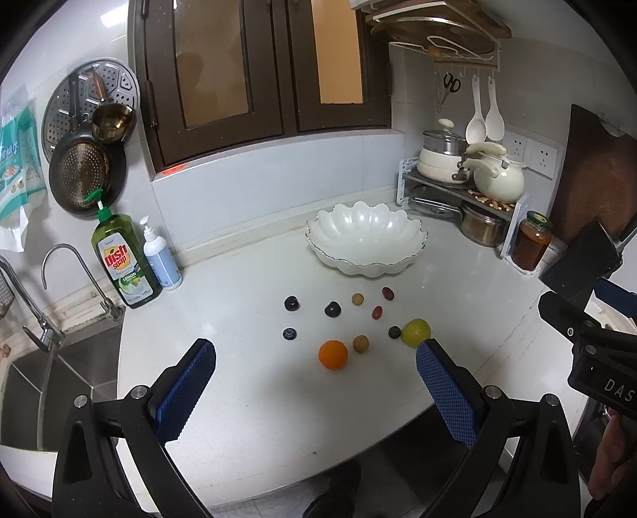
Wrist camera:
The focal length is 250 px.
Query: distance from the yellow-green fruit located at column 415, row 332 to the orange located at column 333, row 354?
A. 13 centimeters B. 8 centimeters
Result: A
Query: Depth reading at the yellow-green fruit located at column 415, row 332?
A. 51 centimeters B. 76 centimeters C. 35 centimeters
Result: C
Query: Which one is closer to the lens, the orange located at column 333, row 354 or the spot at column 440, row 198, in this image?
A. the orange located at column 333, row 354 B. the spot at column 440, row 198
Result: A
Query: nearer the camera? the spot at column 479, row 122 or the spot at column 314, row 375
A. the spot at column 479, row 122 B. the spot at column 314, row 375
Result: B
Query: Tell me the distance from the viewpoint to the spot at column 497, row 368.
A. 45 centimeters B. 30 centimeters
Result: B
